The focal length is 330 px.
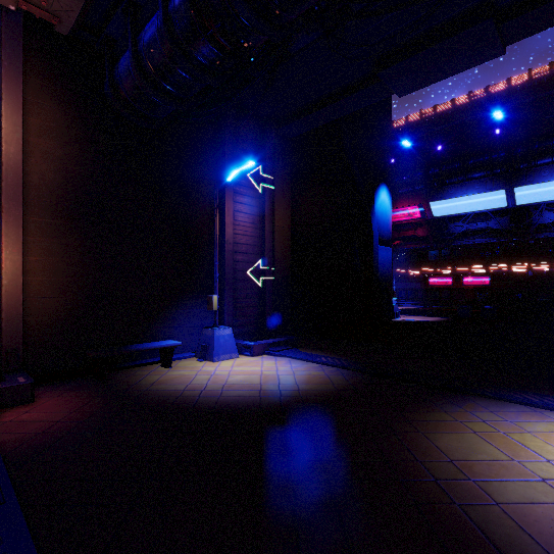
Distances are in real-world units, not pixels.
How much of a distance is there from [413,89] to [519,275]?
30228mm

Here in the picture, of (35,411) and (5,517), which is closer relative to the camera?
(5,517)

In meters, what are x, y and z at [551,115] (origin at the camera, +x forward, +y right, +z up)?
(31.56, 25.29, 14.78)

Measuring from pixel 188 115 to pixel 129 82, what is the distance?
3087 millimetres

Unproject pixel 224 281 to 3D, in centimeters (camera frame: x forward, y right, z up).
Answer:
(1202, -195, -19)

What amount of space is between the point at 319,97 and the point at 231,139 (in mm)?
3569

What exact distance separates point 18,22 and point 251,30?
583 cm

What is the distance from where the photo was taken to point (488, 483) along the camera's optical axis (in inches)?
155

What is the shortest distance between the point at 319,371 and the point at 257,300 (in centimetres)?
508

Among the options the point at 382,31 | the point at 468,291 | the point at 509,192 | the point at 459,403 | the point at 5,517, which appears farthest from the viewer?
the point at 468,291

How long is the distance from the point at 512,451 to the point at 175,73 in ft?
32.1

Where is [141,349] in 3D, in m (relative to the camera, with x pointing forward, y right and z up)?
(8.70, -3.71, -2.00)

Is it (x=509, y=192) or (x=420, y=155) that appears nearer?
(x=509, y=192)

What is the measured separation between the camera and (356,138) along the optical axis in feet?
75.0

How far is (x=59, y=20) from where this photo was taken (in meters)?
7.26

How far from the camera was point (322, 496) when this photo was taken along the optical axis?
3632 millimetres

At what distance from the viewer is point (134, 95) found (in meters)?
8.81

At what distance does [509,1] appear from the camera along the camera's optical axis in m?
8.35

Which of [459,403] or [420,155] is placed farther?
[420,155]

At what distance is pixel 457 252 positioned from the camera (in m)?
37.4

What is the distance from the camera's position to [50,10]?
275 inches

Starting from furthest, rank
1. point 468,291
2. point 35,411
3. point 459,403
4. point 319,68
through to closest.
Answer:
point 468,291 > point 319,68 > point 459,403 > point 35,411

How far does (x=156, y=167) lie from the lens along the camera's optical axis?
34.8 ft
